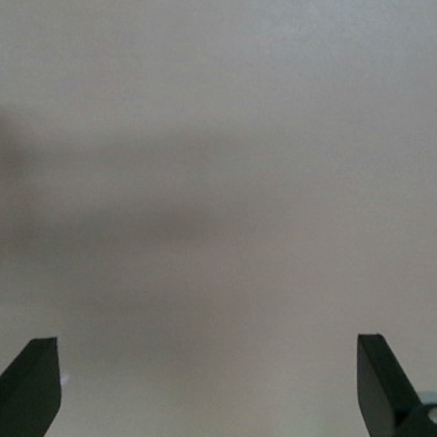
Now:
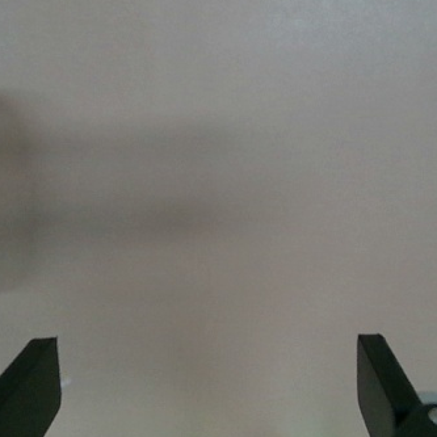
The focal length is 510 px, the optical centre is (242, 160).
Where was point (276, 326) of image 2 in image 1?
[272, 331]
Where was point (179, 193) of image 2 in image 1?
[172, 201]
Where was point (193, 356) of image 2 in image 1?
[190, 363]
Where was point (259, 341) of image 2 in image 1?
[255, 348]
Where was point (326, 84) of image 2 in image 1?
[316, 90]
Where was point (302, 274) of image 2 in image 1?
[297, 280]
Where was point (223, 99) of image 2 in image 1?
[214, 106]
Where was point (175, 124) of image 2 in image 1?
[166, 132]
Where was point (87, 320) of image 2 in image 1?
[84, 330]
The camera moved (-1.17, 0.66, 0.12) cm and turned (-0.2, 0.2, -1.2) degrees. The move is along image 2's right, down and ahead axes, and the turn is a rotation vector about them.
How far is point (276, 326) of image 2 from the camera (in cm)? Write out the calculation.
Same point in image 1: (272, 331)
Lens distortion: small
Corrected for the turn = (272, 331) rotated by (0.2, -0.2, 1.2) degrees = (267, 330)
Disparity in x = 267 − 276 = -9 px, too small to triangulate
Estimated depth ≈ 64.9 cm
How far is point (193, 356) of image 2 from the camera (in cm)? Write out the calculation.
Same point in image 1: (190, 363)
Lens distortion: small
Corrected for the turn = (190, 363) rotated by (0.2, -0.2, 1.2) degrees = (184, 360)
Disparity in x = 184 − 193 = -9 px, too small to triangulate
Estimated depth ≈ 66.0 cm
